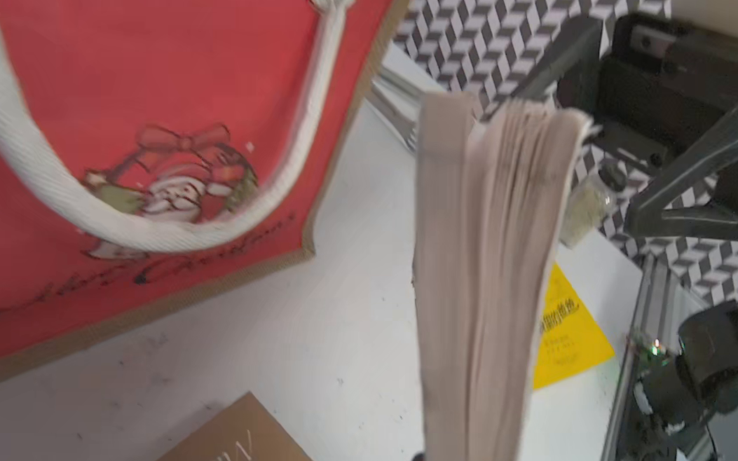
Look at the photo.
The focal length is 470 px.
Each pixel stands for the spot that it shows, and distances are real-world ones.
Q1. Any idea how far point x=354, y=256 is from point x=289, y=376?
A1. 5.5 inches

Q2. Which is the more faraway one, point x=289, y=376 or point x=354, y=256?
A2. Point x=354, y=256

Q3. How much more remote from the camera is point x=680, y=434 than point x=235, y=335?
A3. 2.4 inches

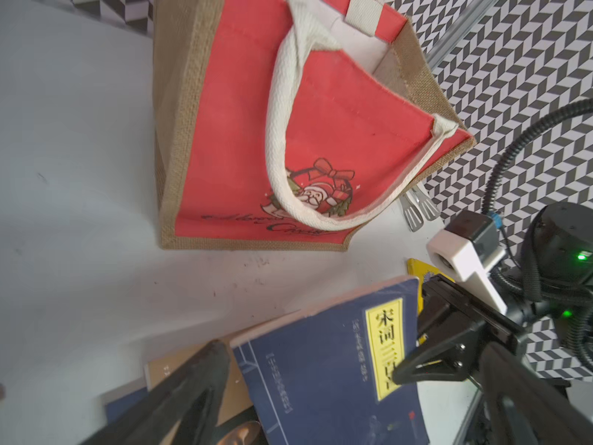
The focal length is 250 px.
Q4. Any idea how far point x=260, y=307 is from point x=463, y=343?
A4. 8.8 inches

Q5. Which is the more faraway one, point x=260, y=307 or point x=109, y=391?
A5. Point x=260, y=307

Q6. How much more remote from the camera is point x=421, y=174 than point x=278, y=74?
A6. 4.4 inches

